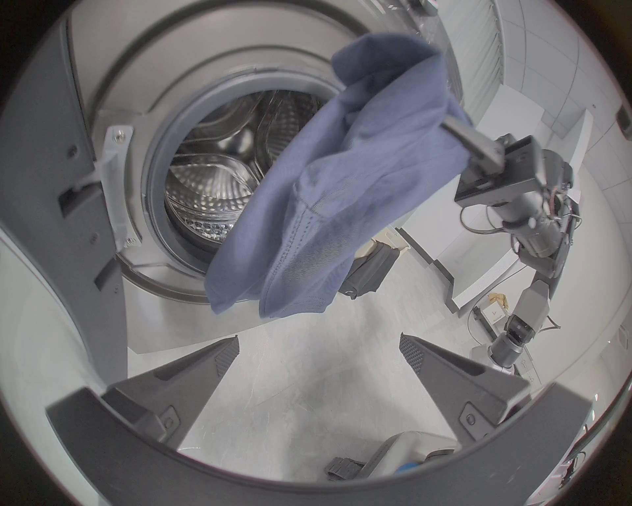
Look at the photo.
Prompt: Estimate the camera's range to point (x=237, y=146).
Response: 36.0 cm

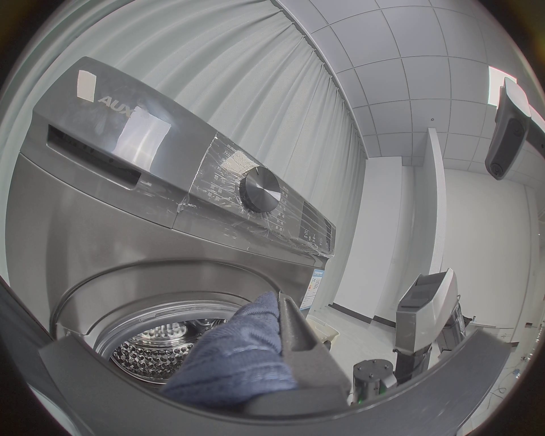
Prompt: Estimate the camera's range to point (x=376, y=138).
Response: 209.0 cm

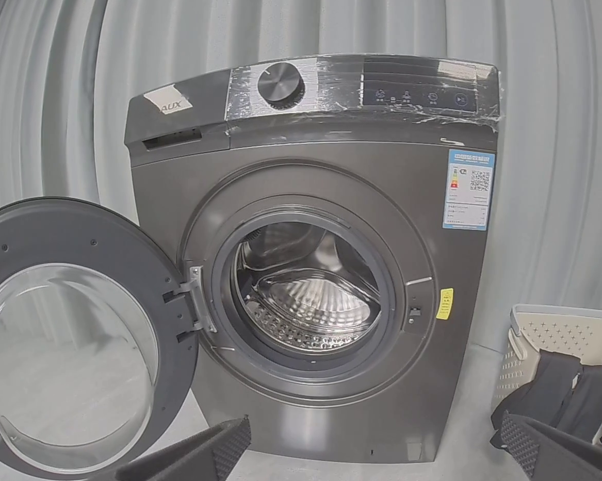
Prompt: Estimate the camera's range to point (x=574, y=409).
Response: 29.2 cm

